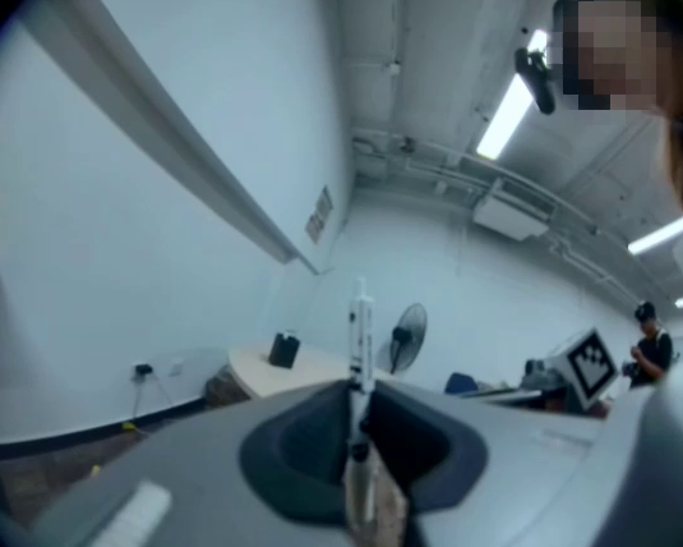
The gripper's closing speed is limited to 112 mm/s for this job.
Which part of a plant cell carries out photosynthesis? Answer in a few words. The chloroplast
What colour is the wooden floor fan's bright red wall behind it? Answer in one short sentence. The wall behind the fan is not red; it is a pale white or bluish colour.
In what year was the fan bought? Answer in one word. Unknown
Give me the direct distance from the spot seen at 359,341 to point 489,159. 2.55 meters
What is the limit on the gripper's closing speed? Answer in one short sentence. The gripper's closing speed is limited to 112 mm/s.
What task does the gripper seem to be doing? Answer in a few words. Holding a slim white pen-like object
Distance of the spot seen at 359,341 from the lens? 0.10 meters
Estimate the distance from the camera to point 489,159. 1.60 meters
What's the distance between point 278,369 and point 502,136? 2.27 meters
